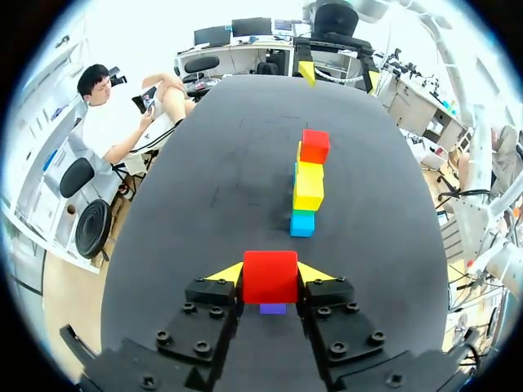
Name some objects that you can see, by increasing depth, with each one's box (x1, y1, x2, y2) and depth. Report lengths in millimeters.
1. purple cube: [260, 303, 287, 314]; 170 mm
2. yellow cube: [293, 172, 324, 211]; 183 mm
3. yellow cube: [297, 160, 324, 179]; 199 mm
4. blue cube: [290, 210, 315, 238]; 227 mm
5. black office chair: [182, 56, 220, 102]; 1144 mm
6. white desk: [175, 41, 294, 78]; 2112 mm

